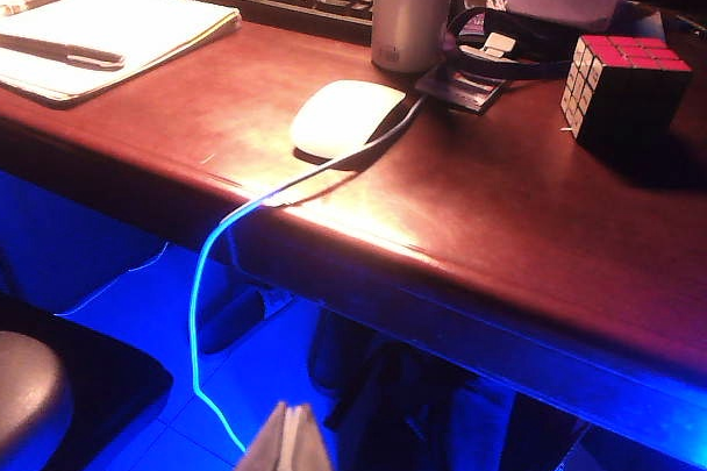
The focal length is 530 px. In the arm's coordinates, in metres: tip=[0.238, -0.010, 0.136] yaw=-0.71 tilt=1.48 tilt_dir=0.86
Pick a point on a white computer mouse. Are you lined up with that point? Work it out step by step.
White computer mouse: at (345, 116)
Going straight down, the gripper lands: below the picture
Offset right in the picture: about 0.007 m
Offset up in the picture: about 0.282 m
Picture right, in the arm's axes = (cos(yaw), sin(yaw)) = (cos(-0.71), sin(-0.71)) = (0.758, -0.652)
Picture up, in the arm's axes = (-sin(yaw), cos(yaw)) = (0.652, 0.758)
Move = offset right * picture right + offset up * picture up = 0.007 * (0.758, -0.652) + 0.282 * (0.652, 0.758) = (0.189, 0.209) m
Target = tip + move = (0.238, -0.010) + (0.189, 0.209) = (0.427, 0.199) m
Distance to move = sqrt(0.189^2 + 0.209^2) = 0.282 m
Lined up (within 0.02 m)? 0.282 >= 0.02, so no
